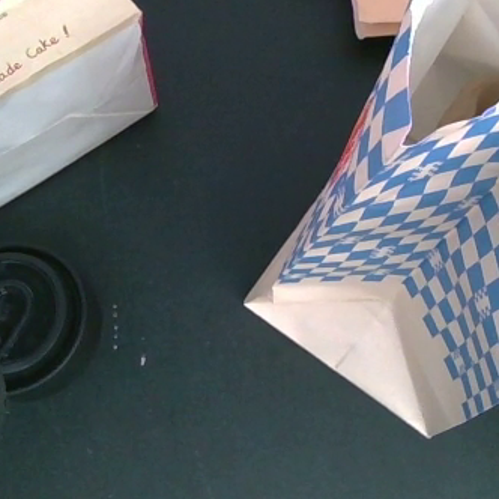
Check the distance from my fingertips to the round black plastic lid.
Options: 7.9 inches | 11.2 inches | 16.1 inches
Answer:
11.2 inches
